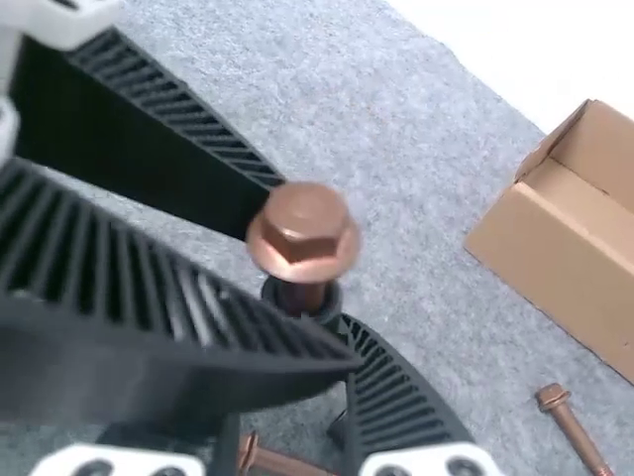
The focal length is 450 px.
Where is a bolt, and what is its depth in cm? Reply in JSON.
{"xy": [302, 238], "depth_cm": 7.5}
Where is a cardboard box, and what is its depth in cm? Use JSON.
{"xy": [556, 235], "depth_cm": 28.0}
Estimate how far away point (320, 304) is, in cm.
9.8
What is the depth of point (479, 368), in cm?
27.4
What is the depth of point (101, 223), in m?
0.066
